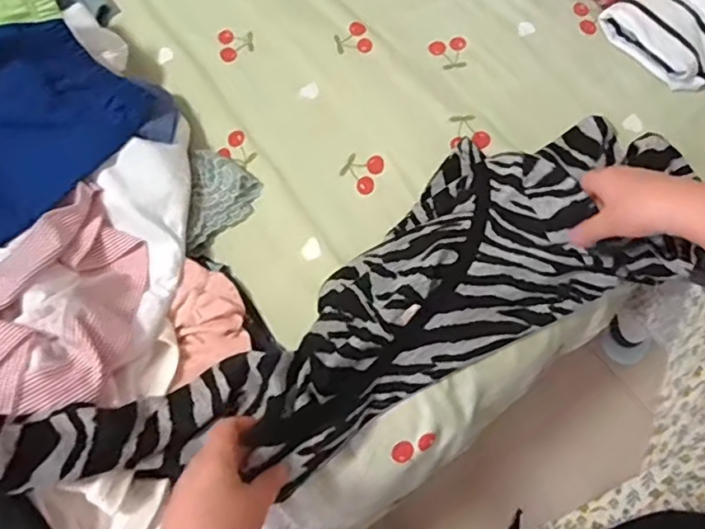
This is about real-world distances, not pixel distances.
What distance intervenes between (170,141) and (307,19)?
0.764 ft

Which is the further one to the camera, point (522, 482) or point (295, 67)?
point (522, 482)

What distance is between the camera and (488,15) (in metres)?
0.675

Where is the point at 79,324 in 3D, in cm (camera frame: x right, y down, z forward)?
(-20.4, 4.3, 49.8)

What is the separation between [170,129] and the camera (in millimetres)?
626

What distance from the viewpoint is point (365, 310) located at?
553mm

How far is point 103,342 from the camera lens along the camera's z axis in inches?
19.90

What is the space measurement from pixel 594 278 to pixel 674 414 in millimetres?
150

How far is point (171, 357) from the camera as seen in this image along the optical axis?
542 mm

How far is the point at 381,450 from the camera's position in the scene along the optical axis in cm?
56.1

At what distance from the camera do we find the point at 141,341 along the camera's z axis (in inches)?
20.97

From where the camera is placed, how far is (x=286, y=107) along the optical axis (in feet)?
2.199

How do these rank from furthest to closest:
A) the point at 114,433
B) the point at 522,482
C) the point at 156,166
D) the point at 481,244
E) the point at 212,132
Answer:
1. the point at 522,482
2. the point at 212,132
3. the point at 156,166
4. the point at 481,244
5. the point at 114,433

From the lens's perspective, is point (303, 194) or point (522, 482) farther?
point (522, 482)

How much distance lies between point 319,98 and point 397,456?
1.278 ft

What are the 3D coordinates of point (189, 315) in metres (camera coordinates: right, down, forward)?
(-0.140, 0.042, 0.562)

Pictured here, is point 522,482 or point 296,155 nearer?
point 296,155

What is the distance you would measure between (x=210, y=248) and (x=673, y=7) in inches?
22.55

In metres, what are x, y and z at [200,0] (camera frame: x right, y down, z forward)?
(-0.184, -0.331, 0.745)

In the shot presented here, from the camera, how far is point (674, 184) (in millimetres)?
445

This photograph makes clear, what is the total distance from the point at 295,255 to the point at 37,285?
0.214 meters

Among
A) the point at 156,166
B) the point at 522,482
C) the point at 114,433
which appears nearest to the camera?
the point at 114,433

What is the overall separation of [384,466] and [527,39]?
49.4cm
